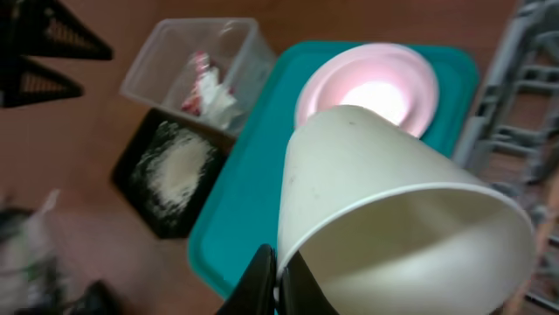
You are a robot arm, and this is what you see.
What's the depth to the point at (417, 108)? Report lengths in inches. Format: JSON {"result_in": 13.3}
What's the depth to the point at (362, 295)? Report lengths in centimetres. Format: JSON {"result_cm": 12.7}
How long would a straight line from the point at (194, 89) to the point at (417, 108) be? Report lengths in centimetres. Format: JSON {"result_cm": 43.7}
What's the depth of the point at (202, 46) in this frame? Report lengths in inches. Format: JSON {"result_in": 25.4}
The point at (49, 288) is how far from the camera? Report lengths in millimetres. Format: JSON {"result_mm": 650}
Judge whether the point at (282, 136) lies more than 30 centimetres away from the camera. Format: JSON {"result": true}
